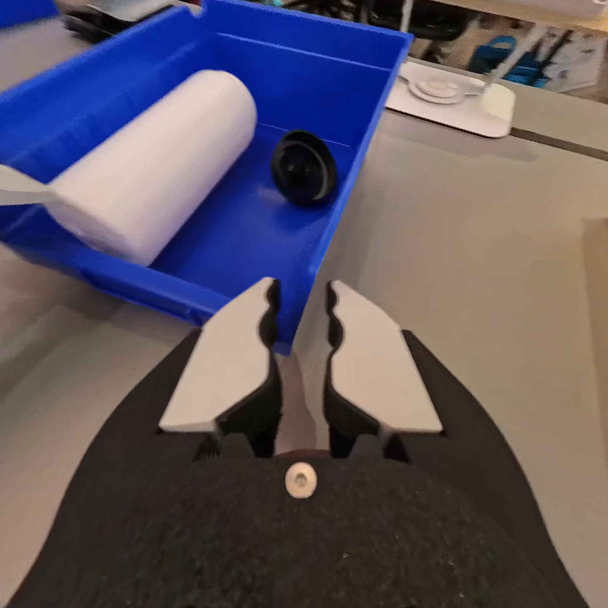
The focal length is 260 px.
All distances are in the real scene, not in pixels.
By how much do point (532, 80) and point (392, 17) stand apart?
0.768 meters

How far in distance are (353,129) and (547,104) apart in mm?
354

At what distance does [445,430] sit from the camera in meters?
0.062

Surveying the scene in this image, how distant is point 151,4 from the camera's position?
44.2cm

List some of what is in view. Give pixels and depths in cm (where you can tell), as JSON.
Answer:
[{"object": "clear dish", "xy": [444, 98]}, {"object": "bottle", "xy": [148, 171], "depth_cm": 17.9}, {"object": "grey table", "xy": [460, 230], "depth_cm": 25.9}]

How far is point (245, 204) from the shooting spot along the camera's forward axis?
260 millimetres

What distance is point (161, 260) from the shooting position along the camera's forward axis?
0.221 m

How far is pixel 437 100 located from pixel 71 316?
511mm

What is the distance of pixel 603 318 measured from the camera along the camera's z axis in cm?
21.7

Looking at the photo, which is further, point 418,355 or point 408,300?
point 408,300

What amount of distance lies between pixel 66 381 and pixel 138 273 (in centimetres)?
9.3

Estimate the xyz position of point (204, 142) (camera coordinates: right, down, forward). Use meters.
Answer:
(-0.083, -0.134, 0.211)

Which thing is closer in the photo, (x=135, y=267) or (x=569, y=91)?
(x=135, y=267)

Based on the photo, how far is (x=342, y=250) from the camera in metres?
0.239

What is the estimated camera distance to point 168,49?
22.9 centimetres

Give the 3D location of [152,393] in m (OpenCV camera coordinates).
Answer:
(-0.041, 0.024, 0.069)

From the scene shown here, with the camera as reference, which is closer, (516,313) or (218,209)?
(516,313)

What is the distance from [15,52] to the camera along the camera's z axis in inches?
15.43
